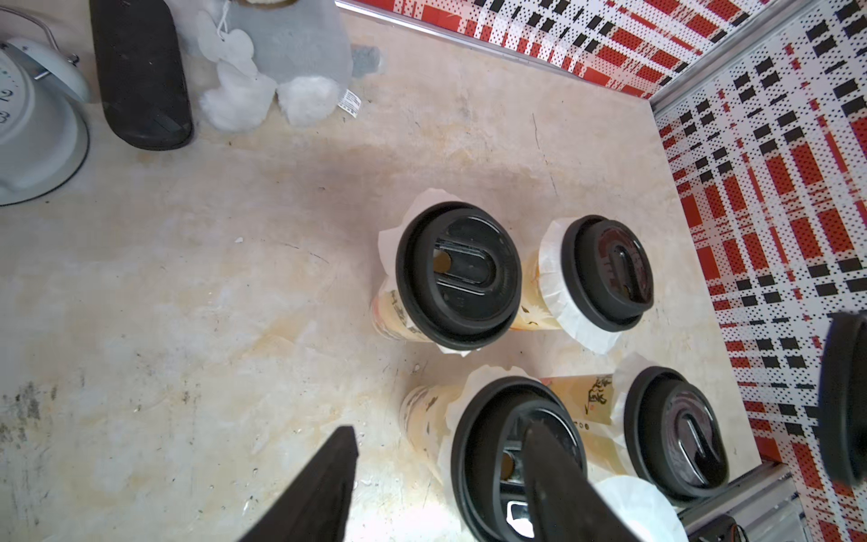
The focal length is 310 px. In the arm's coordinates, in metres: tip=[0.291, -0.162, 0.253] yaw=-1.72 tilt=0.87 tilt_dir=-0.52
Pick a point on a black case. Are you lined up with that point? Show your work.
Black case: pixel (141, 75)
Where the gripper would land, going straight down: (344, 396)
Error right in the picture ~ -0.206 m
Error up in the picture ~ 0.261 m
Picture right, in the arm's axes = (cos(yaw), sin(yaw)) = (cos(-1.72), sin(-1.72)) = (-0.149, -0.989)
Picture up, in the arm's axes = (-sin(yaw), cos(yaw)) = (0.989, -0.149)
Move = error right * picture right + error up * picture up = -0.206 * (-0.149, -0.989) + 0.261 * (0.989, -0.149) = (0.289, 0.165) m
New position = tip + move = (0.291, -0.162) + (0.289, 0.165) = (0.580, 0.003) m
Length of the move = sqrt(0.289**2 + 0.165**2) = 0.333 m
Lined up (within 0.02 m)? 0.333 >= 0.02, so no
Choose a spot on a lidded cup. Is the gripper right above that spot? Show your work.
Lidded cup: pixel (487, 445)
Where the gripper would land, going straight down: (344, 396)
Error right in the picture ~ 0.052 m
Error up in the picture ~ -0.014 m
Picture right, in the arm's axes = (cos(yaw), sin(yaw)) = (cos(-1.72), sin(-1.72)) = (-0.149, -0.989)
Picture up, in the arm's axes = (-sin(yaw), cos(yaw)) = (0.989, -0.149)
Move = error right * picture right + error up * picture up = 0.052 * (-0.149, -0.989) + (-0.014) * (0.989, -0.149) = (-0.022, -0.049) m
New position = tip + move = (0.291, -0.162) + (-0.022, -0.049) = (0.269, -0.211) m
Length of the move = sqrt((-0.022)**2 + (-0.049)**2) = 0.054 m
Lined up (within 0.02 m)? 0.054 >= 0.02, so no
